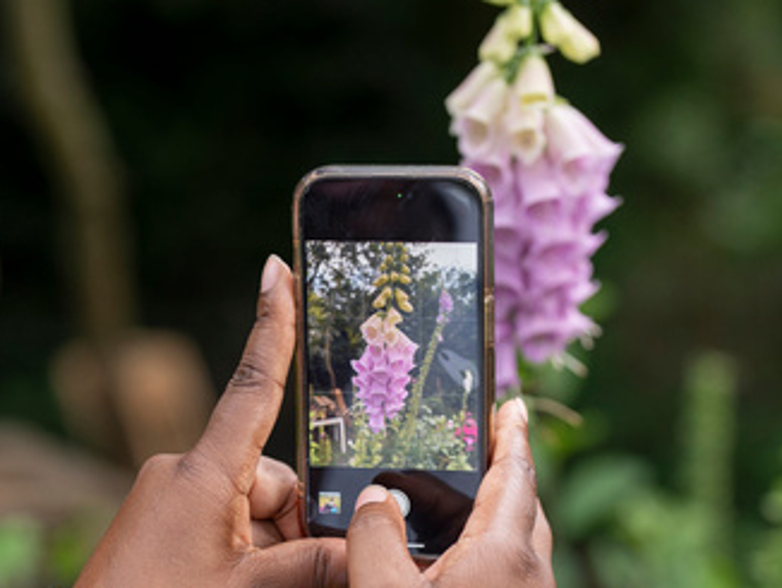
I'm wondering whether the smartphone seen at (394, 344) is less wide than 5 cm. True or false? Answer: false
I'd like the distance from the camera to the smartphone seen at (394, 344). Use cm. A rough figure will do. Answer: ~87 cm
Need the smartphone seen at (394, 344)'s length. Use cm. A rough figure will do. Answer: ~15 cm
